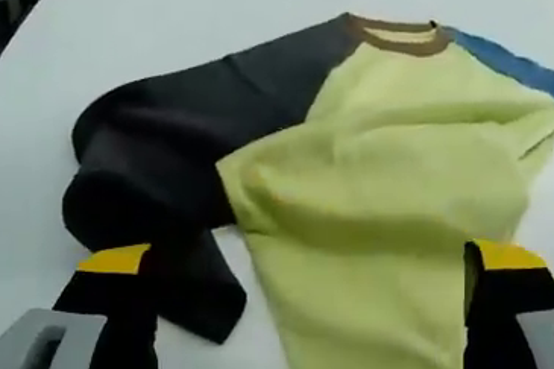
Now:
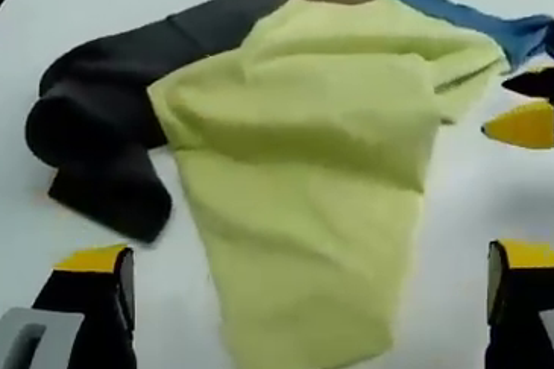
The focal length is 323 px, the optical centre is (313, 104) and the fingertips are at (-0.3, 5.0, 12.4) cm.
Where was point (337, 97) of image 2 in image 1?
[430, 177]
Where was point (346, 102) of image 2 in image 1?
[440, 183]
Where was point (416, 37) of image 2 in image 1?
[493, 100]
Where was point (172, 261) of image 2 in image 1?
[246, 361]
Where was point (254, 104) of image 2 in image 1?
[343, 185]
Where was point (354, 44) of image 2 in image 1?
[436, 109]
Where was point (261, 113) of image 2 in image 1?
[352, 196]
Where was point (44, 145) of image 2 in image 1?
[84, 226]
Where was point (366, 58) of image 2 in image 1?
[452, 128]
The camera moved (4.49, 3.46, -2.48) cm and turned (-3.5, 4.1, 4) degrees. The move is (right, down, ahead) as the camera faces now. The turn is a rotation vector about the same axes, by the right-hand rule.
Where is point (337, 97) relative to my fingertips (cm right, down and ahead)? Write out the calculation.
In image 1: (430, 177)
Lens distortion: too large to triangulate
Depth ≈ 20.5 cm
Right of the camera = (x - centre x) × depth / focal length = (337 - 313) × 20.5 / 323 = 1.5 cm
Down from the camera = (y - centre y) × depth / focal length = (97 - 104) × 20.5 / 323 = -0.4 cm
From the fingertips = (right, down, depth) - fingertips = (1.5, -0.4, 20.5) - (-0.3, 5.0, 12.4) = (1.8, -5.4, 8.1) cm
Between the fingers? no
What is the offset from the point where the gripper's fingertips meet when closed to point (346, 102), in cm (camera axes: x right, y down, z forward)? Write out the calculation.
In image 1: (440, 183)
Lens distortion: too large to triangulate
Depth ≈ 20.3 cm
Right of the camera = (x - centre x) × depth / focal length = (346 - 313) × 20.3 / 323 = 2.1 cm
Down from the camera = (y - centre y) × depth / focal length = (102 - 104) × 20.3 / 323 = -0.1 cm
From the fingertips = (right, down, depth) - fingertips = (2.1, -0.1, 20.3) - (-0.3, 5.0, 12.4) = (2.4, -5.1, 7.9) cm
Between the fingers? no
